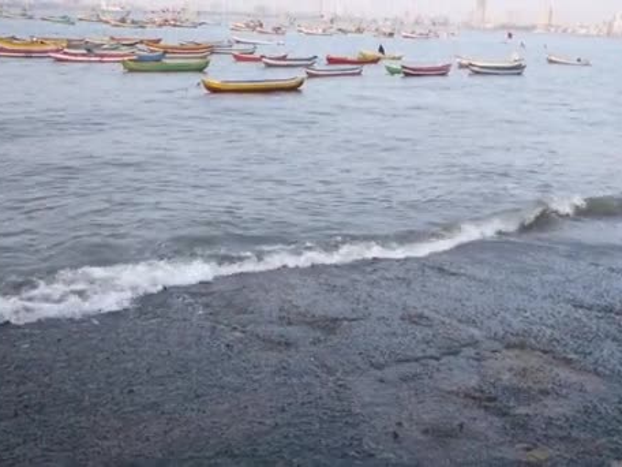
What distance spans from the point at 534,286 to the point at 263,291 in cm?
409

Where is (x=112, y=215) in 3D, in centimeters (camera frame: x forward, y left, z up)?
(1484, 417, 39)

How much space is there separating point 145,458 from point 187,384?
1374mm

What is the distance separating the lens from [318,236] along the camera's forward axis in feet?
44.1

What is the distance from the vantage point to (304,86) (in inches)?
1826

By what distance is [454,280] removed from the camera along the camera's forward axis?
10.8m

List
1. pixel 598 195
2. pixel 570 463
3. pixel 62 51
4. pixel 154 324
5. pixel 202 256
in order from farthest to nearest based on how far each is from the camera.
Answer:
pixel 62 51, pixel 598 195, pixel 202 256, pixel 154 324, pixel 570 463

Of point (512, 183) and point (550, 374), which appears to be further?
point (512, 183)

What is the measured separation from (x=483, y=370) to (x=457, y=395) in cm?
68

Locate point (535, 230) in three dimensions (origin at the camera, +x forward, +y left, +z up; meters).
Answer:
(14.19, -4.59, 0.07)

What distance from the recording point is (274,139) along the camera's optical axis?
2559cm

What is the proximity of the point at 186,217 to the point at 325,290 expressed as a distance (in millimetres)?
5269

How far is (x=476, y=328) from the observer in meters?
8.90

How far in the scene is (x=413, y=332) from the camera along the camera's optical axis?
28.9ft

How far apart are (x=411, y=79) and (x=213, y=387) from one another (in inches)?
1993

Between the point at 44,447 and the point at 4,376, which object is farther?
the point at 4,376

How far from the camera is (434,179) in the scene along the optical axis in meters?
19.3

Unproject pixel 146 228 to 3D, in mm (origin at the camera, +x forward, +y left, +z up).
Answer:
(13836, 3227, 94)

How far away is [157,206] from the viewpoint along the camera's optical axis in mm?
15599

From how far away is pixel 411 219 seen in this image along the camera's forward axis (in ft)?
48.9

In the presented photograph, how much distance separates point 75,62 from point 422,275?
2013 inches

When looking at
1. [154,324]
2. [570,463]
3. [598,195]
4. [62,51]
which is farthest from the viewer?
[62,51]

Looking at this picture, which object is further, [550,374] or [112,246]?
[112,246]
